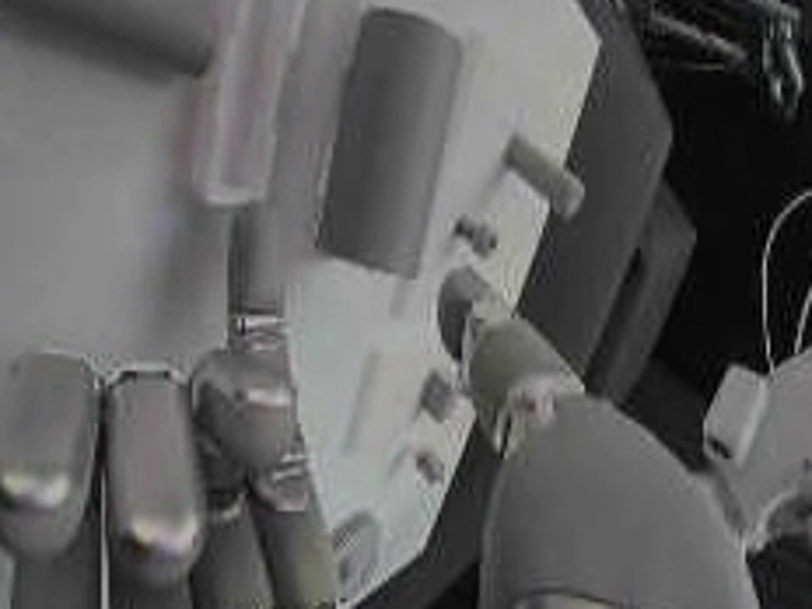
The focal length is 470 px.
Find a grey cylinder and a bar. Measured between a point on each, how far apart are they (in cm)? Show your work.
Grey cylinder: pixel (386, 141), depth ~ 12.7 cm
Bar: pixel (232, 78), depth ~ 11.3 cm
Gap in the image plane ~ 4.2 cm
Depth gap = 12.7 - 11.3 = 1.4 cm
Straight-line distance = sqrt(gap in the image plane**2 + depth gap**2) = sqrt(4.2**2 + 1.4**2) = 4.4 cm
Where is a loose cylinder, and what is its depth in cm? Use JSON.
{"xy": [106, 1], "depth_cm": 8.0}
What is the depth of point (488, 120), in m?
0.20
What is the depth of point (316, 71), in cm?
13.5
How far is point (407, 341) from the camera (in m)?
0.23
